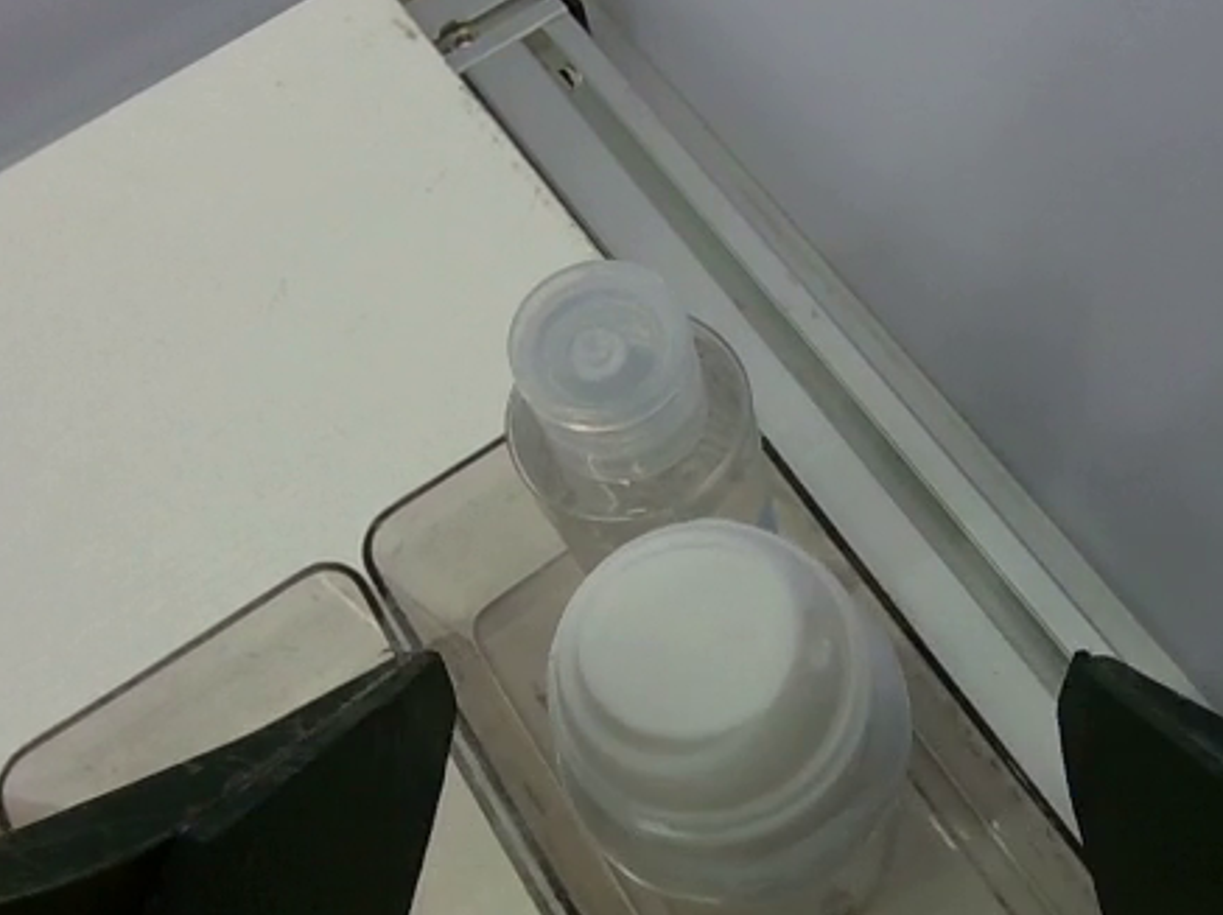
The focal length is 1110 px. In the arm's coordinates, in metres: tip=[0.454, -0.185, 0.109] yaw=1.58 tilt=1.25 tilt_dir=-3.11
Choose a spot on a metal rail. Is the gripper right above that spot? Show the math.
Metal rail: pixel (703, 194)
Where the gripper would land: (749, 678)
Gap right in the picture ≈ -0.026 m
Gap up in the picture ≈ 0.186 m
Picture right, in the arm's axes = (cos(yaw), sin(yaw)) = (cos(1.58), sin(1.58)) = (-0.009, 1.000)
Picture up, in the arm's axes = (-sin(yaw), cos(yaw)) = (-1.000, -0.009)
Move = gap right * picture right + gap up * picture up = -0.026 * (-0.009, 1.000) + 0.186 * (-1.000, -0.009) = (-0.186, -0.028) m
Target = tip + move = (0.454, -0.185) + (-0.186, -0.028) = (0.268, -0.213) m
Distance to move = sqrt((-0.186)^2 + (-0.028)^2) = 0.188 m
Lined up (within 0.02 m)? 0.188 >= 0.02, so no
